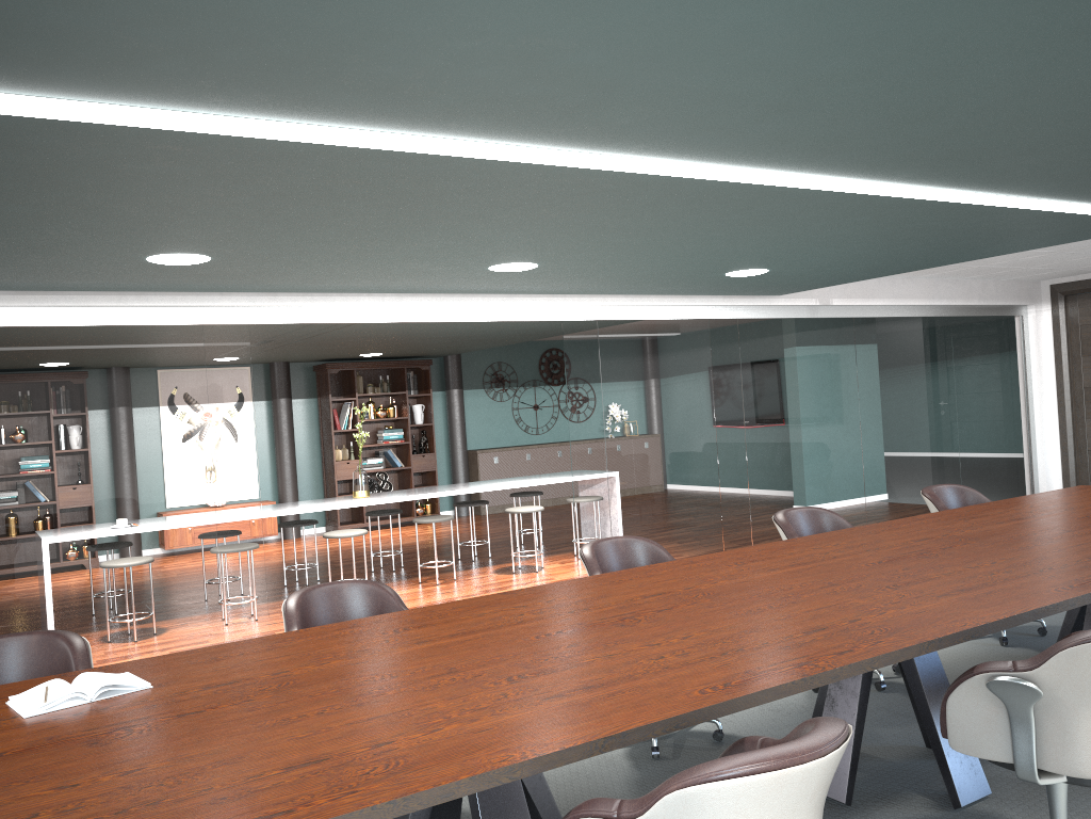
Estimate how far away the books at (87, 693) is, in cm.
229.1
